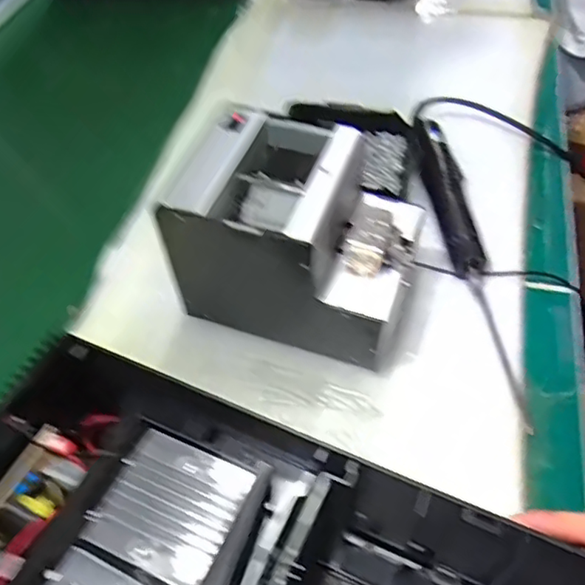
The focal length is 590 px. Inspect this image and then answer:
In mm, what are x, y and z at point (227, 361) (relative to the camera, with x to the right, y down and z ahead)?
(-55, 58, 496)

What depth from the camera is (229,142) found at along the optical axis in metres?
0.46

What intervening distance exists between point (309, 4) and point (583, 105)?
26.78 inches

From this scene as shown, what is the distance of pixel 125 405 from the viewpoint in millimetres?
372

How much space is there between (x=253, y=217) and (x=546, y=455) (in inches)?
11.33

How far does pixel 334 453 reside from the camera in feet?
1.02

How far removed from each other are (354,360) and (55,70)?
2.193ft

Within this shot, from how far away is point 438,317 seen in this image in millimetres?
512

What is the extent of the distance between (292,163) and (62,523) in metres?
0.32

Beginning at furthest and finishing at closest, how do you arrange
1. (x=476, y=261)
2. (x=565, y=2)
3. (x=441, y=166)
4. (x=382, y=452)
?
(x=565, y=2) > (x=441, y=166) > (x=476, y=261) > (x=382, y=452)

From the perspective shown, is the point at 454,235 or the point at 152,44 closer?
the point at 454,235

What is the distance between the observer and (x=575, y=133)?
123.4 cm

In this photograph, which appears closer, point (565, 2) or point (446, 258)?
point (446, 258)

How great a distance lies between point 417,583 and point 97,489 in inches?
8.28

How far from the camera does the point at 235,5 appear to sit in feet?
2.79

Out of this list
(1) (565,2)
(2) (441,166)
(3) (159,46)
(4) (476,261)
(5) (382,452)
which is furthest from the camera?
(1) (565,2)

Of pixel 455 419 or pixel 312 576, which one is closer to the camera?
pixel 312 576

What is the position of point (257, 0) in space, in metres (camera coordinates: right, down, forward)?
(-0.051, -0.426, 0.855)

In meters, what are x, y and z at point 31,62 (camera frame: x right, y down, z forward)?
(-0.389, -0.343, 0.873)

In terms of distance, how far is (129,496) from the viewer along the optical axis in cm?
34.1

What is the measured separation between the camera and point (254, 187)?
1.489ft

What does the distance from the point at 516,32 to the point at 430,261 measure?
427mm

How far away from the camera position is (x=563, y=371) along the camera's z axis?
0.49 meters
